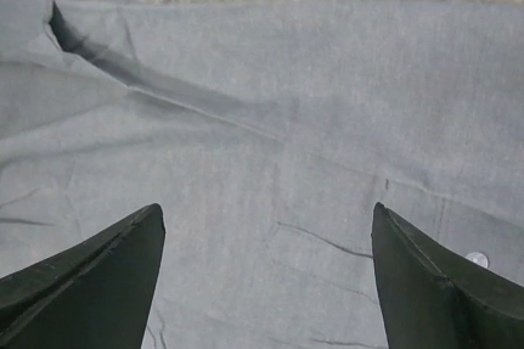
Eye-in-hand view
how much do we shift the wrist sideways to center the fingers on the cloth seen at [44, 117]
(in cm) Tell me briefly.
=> Probably 18 cm to the left.
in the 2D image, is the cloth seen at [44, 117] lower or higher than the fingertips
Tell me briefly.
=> In the 2D image, the cloth seen at [44, 117] appears higher than the fingertips.
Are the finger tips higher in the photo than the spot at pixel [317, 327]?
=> Yes.
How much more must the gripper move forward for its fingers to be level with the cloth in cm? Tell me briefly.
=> Around 18 cm to go.
